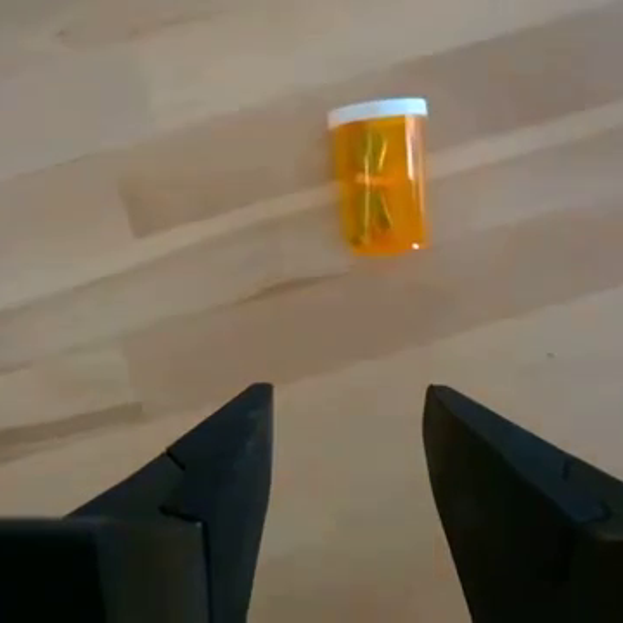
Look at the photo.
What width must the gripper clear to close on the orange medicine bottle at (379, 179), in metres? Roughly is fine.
Just about 0.05 m.
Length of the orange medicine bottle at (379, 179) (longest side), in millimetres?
Probably 77 mm.
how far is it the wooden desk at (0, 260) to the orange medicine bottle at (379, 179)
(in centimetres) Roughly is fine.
Estimated: 20 cm.
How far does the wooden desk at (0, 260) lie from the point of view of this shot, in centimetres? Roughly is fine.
It's roughly 29 cm from the lens.
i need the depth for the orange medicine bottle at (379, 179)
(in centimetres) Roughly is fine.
About 28 cm.
